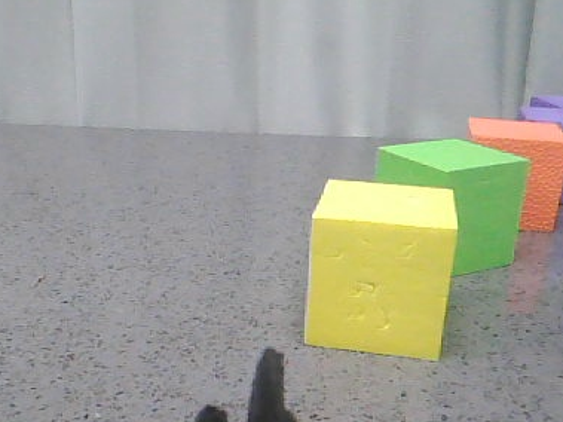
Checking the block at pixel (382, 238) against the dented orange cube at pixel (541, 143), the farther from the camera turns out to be the dented orange cube.
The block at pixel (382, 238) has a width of 5.9 cm.
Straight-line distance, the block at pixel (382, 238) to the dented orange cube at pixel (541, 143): 21.3 cm.
